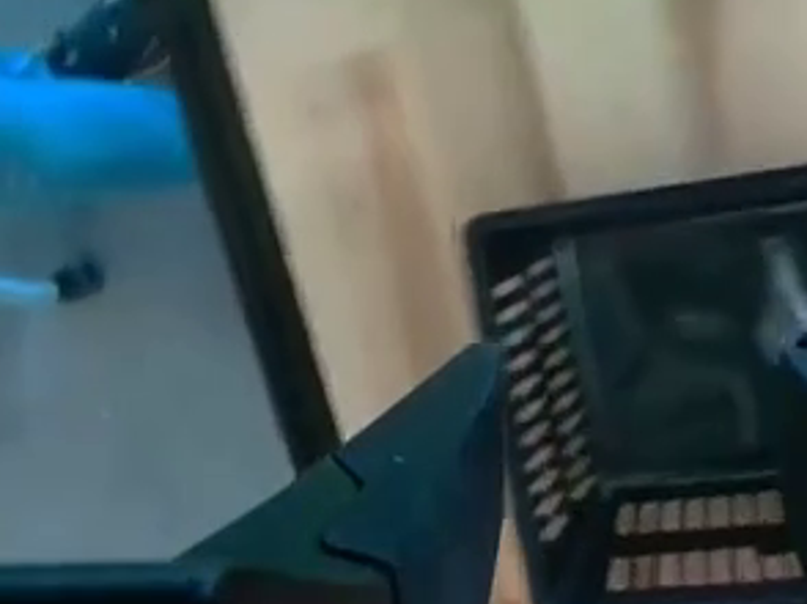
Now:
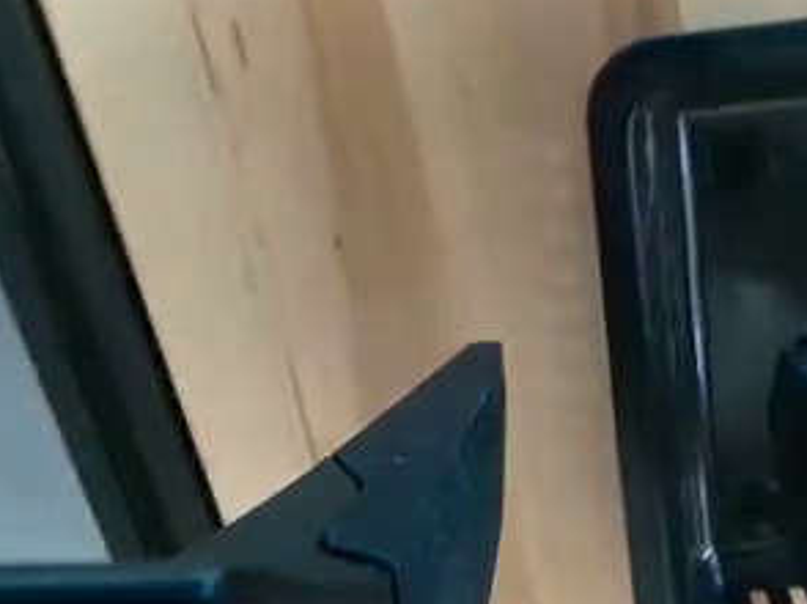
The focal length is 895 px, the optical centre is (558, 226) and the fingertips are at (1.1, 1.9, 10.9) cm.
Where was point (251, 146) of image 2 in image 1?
[360, 262]
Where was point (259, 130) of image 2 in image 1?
[363, 254]
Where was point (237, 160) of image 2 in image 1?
[354, 269]
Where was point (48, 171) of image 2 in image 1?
[272, 284]
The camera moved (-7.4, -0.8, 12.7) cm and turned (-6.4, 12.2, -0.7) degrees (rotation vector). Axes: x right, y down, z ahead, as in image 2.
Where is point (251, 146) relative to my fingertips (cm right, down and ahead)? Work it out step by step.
Same point in image 1: (360, 262)
Lens distortion: small
Without the rotation = (360, 262) rotated by (6.4, -12.2, 0.7) degrees = (146, 157)
Disparity in x = 146 - 251 = -105 px
Pixels from centre = 146 - 558 = -412 px
Depth = (focal length * move right - pixels from centre * move ahead) / disparity = (895 * (-7.4) - (-412) * 12.7) / (-105) = (-6623 - (-5232.4)) / (-105) = -1390.6 / (-105) = 13.2 cm
Right of the camera = (x - centre x) * depth / focal length = (251 - 558) * 13.2 / 895 = -4.5 cm
Down from the camera = (y - centre y) * depth / focal length = (146 - 226) * 13.2 / 895 = -1.2 cm
Offset = (right, down, depth) - fingertips = (-4.5, -1.2, 13.2) - (1.1, 1.9, 10.9) = (-5.6, -3.1, 2.3) cm
Between the fingers? no
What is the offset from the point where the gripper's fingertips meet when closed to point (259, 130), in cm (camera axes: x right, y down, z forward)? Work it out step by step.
Same point in image 1: (363, 254)
Lens distortion: small
Without the rotation = (363, 254) rotated by (6.4, -12.2, 0.7) degrees = (149, 148)
Disparity in x = 149 - 259 = -110 px
Pixels from centre = 149 - 558 = -409 px
Depth = (focal length * move right - pixels from centre * move ahead) / disparity = (895 * (-7.4) - (-409) * 12.7) / (-110) = (-6623 - (-5194.3)) / (-110) = -1428.7 / (-110) = 13.0 cm
Right of the camera = (x - centre x) * depth / focal length = (259 - 558) * 13.0 / 895 = -4.3 cm
Down from the camera = (y - centre y) * depth / focal length = (130 - 226) * 13.0 / 895 = -1.4 cm
Offset = (right, down, depth) - fingertips = (-4.3, -1.4, 13.0) - (1.1, 1.9, 10.9) = (-5.4, -3.3, 2.1) cm
Between the fingers? no
